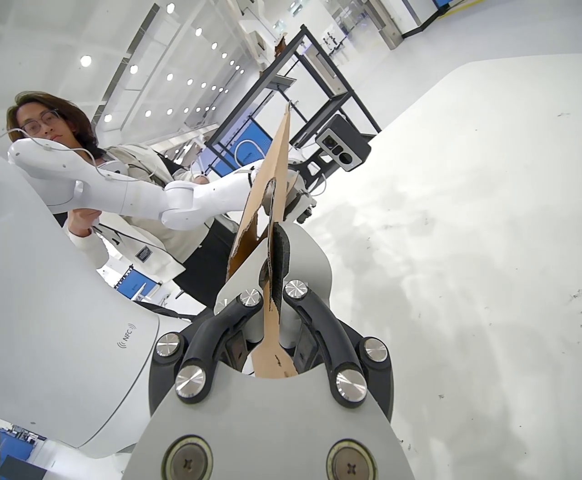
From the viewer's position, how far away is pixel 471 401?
16.5cm

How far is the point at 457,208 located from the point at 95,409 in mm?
526

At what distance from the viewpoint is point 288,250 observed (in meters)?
0.103

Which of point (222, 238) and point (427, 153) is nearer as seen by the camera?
point (427, 153)

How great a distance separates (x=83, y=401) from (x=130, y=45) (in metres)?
4.671

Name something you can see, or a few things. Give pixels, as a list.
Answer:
- carton (268, 192)

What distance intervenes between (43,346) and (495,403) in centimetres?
44.3

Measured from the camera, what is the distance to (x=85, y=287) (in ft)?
0.967

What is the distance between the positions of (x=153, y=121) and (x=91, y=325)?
220.64 inches

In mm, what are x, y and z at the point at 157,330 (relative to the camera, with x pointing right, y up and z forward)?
(-193, -149, 344)

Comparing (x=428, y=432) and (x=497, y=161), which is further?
(x=497, y=161)

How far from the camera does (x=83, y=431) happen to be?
24.5 cm

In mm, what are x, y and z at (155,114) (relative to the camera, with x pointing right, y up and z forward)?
(-2657, 2581, 4585)

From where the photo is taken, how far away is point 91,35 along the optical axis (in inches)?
98.90

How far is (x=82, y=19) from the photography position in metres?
2.258

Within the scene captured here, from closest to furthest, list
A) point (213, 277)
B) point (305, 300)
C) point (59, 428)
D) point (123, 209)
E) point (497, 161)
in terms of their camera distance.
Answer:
point (305, 300), point (59, 428), point (497, 161), point (123, 209), point (213, 277)

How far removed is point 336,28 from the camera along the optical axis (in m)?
3.666

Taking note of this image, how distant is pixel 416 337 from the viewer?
231 millimetres
